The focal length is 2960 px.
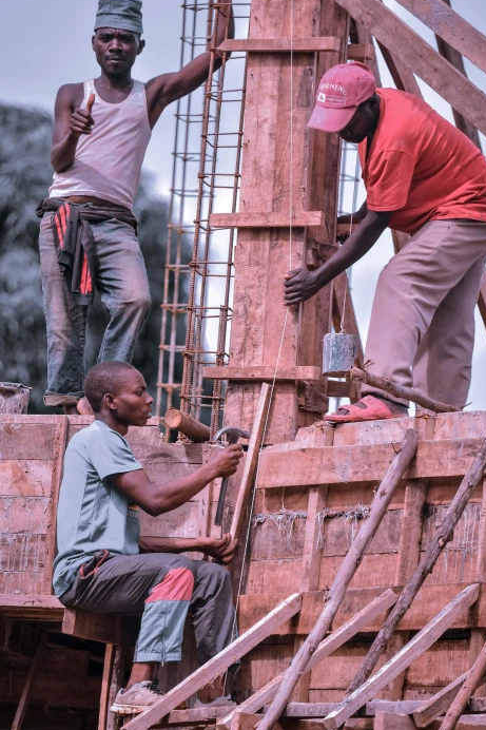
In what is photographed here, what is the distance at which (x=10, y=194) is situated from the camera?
4839 cm

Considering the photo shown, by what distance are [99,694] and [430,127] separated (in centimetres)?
665

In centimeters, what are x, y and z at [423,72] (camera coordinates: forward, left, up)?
(1724, -105, 170)

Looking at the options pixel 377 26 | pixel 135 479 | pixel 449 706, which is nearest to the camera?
pixel 449 706

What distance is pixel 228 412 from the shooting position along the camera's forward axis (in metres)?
18.1

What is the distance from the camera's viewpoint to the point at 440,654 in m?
14.3

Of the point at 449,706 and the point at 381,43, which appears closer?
the point at 449,706

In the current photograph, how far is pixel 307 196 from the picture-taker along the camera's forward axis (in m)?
18.3

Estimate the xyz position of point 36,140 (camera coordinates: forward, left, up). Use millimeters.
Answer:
(50143, 3497, 3791)

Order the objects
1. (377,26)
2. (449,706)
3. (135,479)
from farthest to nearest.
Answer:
(377,26) → (135,479) → (449,706)

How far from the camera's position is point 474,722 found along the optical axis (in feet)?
40.6

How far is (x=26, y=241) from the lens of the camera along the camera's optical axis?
158 ft

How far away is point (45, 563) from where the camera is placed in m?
17.0

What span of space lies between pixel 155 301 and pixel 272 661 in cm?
3406

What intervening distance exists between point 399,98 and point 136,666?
3.79 metres

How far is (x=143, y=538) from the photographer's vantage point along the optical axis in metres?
16.4

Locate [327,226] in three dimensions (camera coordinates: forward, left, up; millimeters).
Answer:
(18939, -539, 886)

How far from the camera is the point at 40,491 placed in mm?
17231

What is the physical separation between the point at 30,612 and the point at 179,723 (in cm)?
341

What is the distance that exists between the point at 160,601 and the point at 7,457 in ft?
9.85

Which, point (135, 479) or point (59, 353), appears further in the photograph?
point (59, 353)

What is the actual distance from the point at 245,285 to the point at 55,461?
190cm
